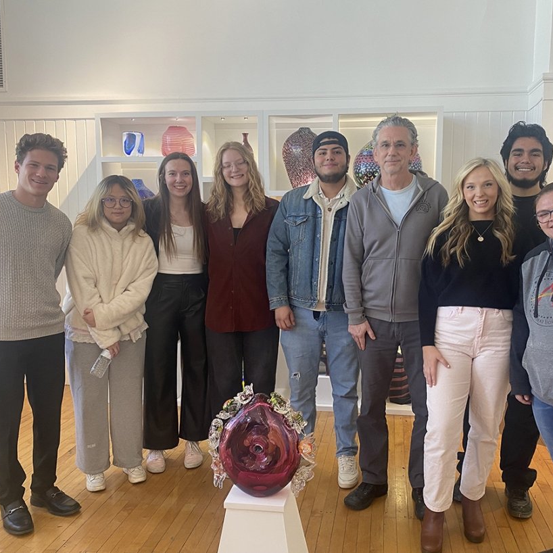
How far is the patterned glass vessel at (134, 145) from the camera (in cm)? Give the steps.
Opposite edges: (133, 131), (133, 155)
Actual size ~ 17.6 cm
Size in the image = 155 - 131 = 24 px
Focal length ~ 510 px
Distance from the camera = focal length * actual size / size in the image = 510 * 17.6 / 24 = 374.0 cm
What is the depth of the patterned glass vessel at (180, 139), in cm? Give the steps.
Opposite edges: (161, 140), (195, 140)
Actual size ~ 24.5 cm
Size in the image = 195 - 161 = 34 px
Distance from the camera = focal length * actual size / size in the image = 510 * 24.5 / 34 = 367.5 cm
